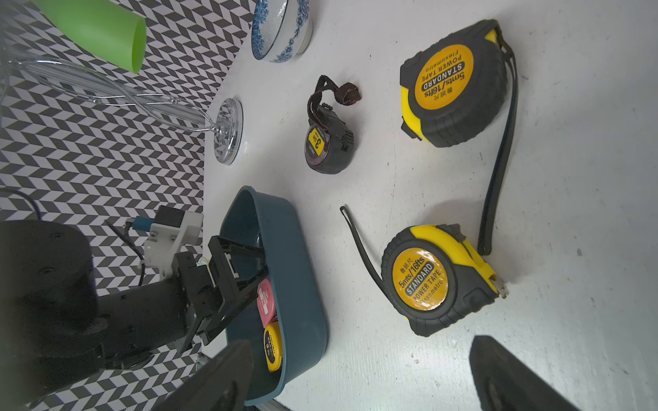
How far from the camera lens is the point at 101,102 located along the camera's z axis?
599mm

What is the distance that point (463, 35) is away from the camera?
147 millimetres

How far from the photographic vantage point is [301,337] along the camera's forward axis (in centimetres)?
22.4

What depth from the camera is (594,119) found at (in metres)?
0.12

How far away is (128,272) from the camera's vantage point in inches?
23.53

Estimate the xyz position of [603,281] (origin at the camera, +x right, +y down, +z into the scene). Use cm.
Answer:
(13.5, 3.3, 11.9)

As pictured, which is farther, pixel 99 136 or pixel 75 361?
pixel 99 136

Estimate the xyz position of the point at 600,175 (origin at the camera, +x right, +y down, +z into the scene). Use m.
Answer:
(0.136, -0.020, 0.122)

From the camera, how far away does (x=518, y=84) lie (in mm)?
149

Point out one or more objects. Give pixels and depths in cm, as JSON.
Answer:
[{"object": "black-and-yellow tape measure", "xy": [427, 281], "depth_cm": 15.0}, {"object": "table", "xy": [570, 177], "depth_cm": 13.0}]

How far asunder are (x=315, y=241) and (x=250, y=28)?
0.52m

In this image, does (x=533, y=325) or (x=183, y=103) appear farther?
(x=183, y=103)

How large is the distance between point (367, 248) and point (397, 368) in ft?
0.33

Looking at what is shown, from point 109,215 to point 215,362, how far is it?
2.507 ft

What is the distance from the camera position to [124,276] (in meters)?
0.59

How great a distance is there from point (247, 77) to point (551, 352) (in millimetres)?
587

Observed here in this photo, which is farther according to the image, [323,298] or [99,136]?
[99,136]

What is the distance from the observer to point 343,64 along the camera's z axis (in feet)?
0.89
